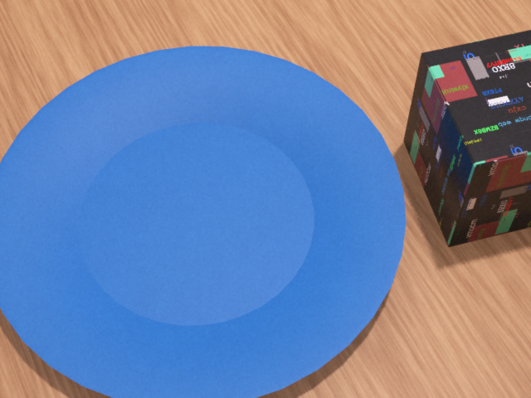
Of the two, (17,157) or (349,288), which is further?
(17,157)

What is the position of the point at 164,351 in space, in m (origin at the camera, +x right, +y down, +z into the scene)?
(-0.047, 0.072, 0.425)

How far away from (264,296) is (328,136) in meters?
0.099

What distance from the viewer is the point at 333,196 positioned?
472 mm

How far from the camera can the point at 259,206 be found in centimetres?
47.4

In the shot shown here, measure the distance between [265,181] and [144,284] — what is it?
8.6cm

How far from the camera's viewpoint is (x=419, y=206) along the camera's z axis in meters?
0.478

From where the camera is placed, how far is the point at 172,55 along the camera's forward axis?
20.25 inches

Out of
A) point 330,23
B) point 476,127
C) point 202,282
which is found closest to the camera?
point 476,127

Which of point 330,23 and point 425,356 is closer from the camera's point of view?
point 425,356

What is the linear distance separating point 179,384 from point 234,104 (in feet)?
0.549

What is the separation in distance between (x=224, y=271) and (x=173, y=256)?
2.7 centimetres

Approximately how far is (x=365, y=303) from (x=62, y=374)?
0.487 ft

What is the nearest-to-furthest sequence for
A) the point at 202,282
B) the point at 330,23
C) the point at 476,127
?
the point at 476,127, the point at 202,282, the point at 330,23

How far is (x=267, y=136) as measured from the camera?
0.497 metres

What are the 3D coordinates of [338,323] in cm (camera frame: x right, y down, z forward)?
(3.5, 5.9, 42.7)

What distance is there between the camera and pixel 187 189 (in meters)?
0.480

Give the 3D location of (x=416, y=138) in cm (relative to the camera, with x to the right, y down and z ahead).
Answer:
(8.0, -3.2, 47.4)

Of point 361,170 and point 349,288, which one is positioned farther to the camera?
point 361,170

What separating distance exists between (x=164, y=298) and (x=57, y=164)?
9.7 centimetres

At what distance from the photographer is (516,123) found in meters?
0.413

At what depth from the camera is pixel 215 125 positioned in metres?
0.502

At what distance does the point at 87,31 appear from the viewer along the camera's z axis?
0.546 metres
